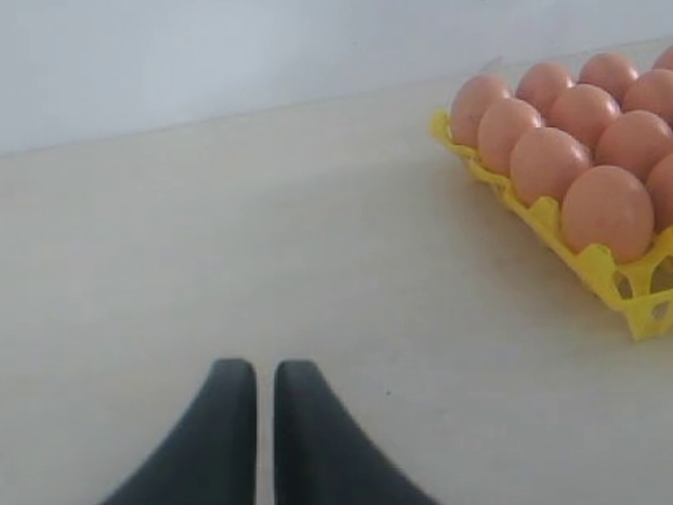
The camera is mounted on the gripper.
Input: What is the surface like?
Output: It is a plain, pale, flat surface.
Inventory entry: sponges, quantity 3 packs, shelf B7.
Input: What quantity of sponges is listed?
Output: 3 packs.
Input: i need the depth for the spot at x=338, y=354
Output: Around 0.410 m
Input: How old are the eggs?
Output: I can't tell the age of the eggs from a photo.
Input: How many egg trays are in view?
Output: Just one.
Input: If I'm looking through this camera, how far away is the tray at x=662, y=287?
Output: Around 0.403 m
